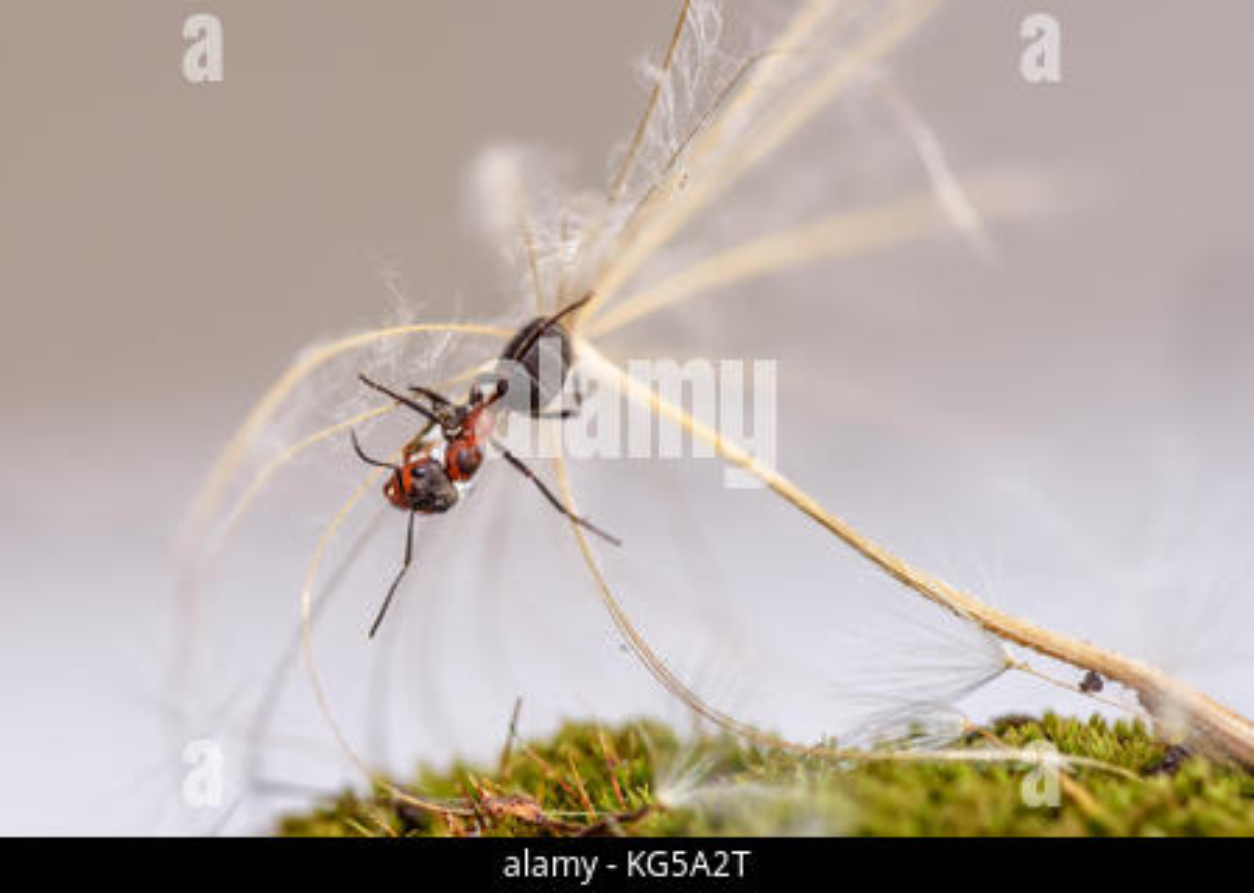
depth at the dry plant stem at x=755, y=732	4 centimeters
